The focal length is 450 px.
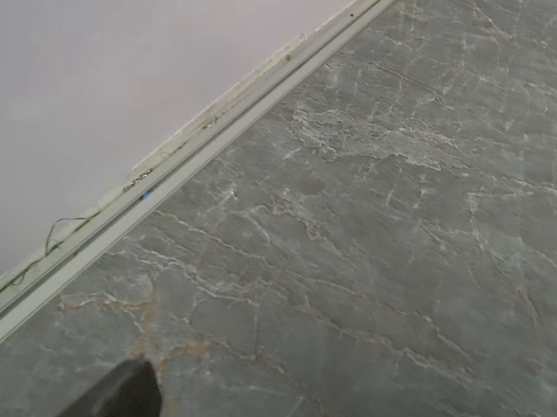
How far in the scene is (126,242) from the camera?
0.25m

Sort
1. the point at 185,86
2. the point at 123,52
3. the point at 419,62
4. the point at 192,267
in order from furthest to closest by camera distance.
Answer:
1. the point at 185,86
2. the point at 419,62
3. the point at 123,52
4. the point at 192,267

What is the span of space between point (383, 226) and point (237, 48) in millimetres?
187

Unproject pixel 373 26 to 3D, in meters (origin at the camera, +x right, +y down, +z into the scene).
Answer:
(0.075, -0.135, 0.339)

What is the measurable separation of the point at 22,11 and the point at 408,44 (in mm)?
235

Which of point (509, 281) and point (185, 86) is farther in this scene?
point (185, 86)

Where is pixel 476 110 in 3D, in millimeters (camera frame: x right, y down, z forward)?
(129, -59, 274)

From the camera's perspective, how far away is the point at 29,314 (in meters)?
0.23

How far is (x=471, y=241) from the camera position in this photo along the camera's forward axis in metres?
0.22

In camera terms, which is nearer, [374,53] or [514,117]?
[514,117]

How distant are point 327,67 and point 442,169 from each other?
0.373ft

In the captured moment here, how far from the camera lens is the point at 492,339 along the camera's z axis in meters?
0.19

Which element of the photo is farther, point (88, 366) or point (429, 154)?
point (429, 154)

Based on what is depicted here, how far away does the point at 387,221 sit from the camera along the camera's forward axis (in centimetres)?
23.5

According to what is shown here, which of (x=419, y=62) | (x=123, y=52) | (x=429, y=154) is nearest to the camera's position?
(x=429, y=154)

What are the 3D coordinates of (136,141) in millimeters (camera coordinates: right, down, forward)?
(-89, -44, 321)

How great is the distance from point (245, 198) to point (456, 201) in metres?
0.11

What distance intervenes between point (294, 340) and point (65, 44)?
18.3 cm

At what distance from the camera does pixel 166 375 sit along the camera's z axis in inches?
8.21

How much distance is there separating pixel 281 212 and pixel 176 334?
0.232ft

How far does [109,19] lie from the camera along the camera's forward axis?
0.870 ft

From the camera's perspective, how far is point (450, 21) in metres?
0.33

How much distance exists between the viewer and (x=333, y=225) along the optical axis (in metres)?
0.24
